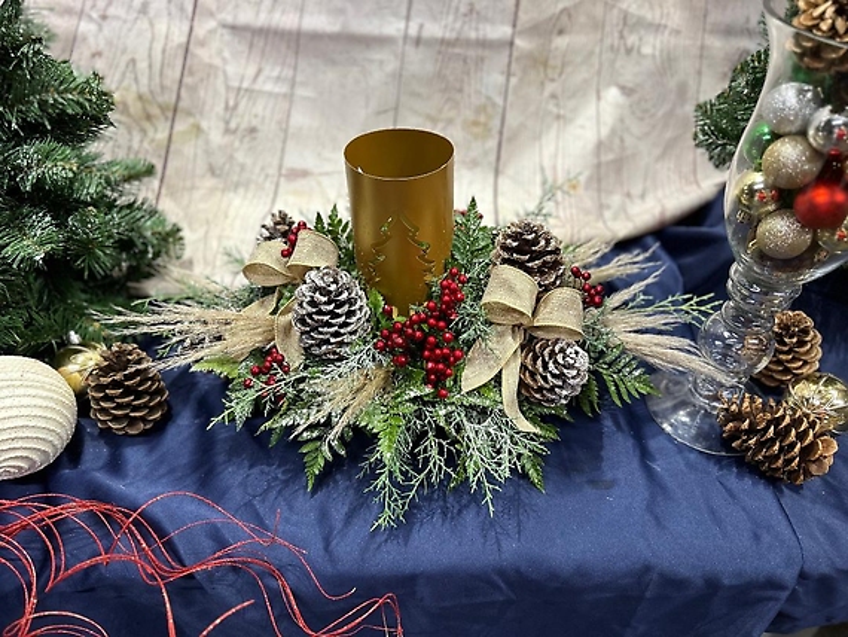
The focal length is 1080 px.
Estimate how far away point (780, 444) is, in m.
0.902
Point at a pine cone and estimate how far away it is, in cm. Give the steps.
Pixel: (777, 438)
Endpoints: (719, 408), (832, 463)
Size in pixels = √((832 - 719)² + (463 - 408)²) = 126 px
Physical size ≈ 10.5 cm
Distance from the camera = focal length × physical size / size in pixels = 1080 × 10.5 / 126 = 90.0 cm
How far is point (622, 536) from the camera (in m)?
0.872
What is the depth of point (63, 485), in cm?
90.5
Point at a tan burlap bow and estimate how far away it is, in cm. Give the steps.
Pixel: (514, 328)
Endpoints: (470, 390), (537, 286)
Size in pixels = √((537 - 470)² + (390 - 286)²) = 124 px
Physical size ≈ 10.2 cm
Distance from the camera = focal length × physical size / size in pixels = 1080 × 10.2 / 124 = 88.8 cm
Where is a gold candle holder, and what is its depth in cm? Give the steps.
Pixel: (400, 210)
Endpoints: (399, 128), (403, 314)
Size in pixels = √((403 - 399)² + (314 - 128)²) = 186 px
Physical size ≈ 15.6 cm
Distance from the camera = focal length × physical size / size in pixels = 1080 × 15.6 / 186 = 90.6 cm
